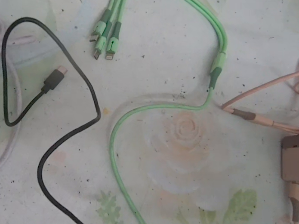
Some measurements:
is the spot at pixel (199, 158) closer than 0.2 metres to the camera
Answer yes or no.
no

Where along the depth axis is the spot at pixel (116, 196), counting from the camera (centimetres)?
25.2 centimetres

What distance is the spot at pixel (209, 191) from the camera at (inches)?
12.0 inches

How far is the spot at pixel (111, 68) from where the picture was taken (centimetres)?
27.6 centimetres

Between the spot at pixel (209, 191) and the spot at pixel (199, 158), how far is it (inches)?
1.2 inches

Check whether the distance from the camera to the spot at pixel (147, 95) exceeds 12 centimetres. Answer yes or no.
yes

